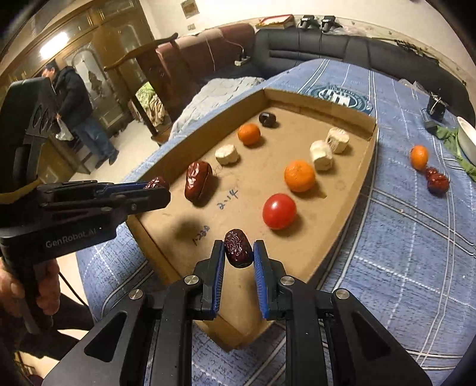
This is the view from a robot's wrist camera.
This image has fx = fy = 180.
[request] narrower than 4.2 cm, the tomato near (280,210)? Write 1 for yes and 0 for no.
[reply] 1
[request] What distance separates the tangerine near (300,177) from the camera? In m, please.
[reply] Close to 0.163 m.
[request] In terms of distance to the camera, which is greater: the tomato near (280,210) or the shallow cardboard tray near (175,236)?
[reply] My answer is the shallow cardboard tray.
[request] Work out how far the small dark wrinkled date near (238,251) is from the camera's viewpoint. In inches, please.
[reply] Estimated at 4.6 in.
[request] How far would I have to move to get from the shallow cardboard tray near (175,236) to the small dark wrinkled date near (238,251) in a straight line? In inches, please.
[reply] Roughly 3.6 in.
